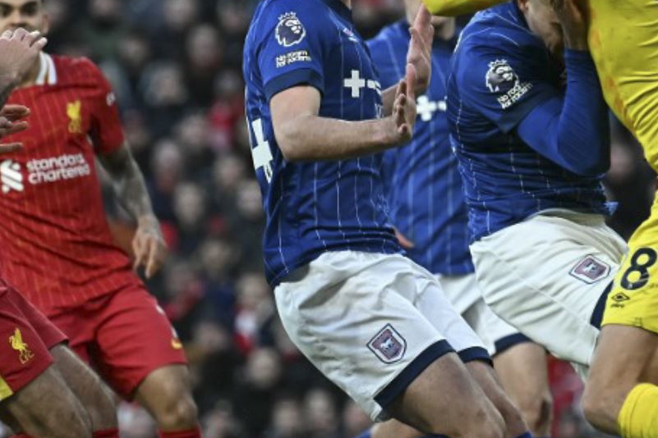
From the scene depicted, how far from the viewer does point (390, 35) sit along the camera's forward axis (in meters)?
19.4

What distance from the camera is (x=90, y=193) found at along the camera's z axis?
61.1 ft

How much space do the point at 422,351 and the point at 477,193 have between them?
1947mm

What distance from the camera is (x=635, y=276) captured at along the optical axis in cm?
1256

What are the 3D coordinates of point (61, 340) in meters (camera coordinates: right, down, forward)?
(-0.89, 0.41, 14.07)

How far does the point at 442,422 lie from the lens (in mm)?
13273

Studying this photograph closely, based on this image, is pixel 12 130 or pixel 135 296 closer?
pixel 12 130

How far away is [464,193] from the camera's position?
17495 millimetres

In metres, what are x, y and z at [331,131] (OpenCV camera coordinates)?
(0.01, -0.27, 13.13)

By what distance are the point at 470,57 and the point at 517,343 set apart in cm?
380

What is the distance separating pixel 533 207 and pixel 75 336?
12.5ft

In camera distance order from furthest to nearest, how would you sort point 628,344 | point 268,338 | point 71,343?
point 268,338 → point 71,343 → point 628,344

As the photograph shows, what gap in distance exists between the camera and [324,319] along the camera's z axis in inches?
540

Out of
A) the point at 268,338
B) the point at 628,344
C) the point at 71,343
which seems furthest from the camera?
the point at 268,338

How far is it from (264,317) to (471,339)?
1678cm

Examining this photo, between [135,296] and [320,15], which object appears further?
[135,296]

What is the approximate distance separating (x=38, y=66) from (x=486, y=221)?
3.85 m

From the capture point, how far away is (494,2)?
40.9ft

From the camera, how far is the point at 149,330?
1821 centimetres

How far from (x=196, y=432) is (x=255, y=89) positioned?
4.16m

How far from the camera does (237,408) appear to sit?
29853mm

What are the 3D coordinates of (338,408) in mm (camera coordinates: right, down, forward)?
(69, 1331, 29661)
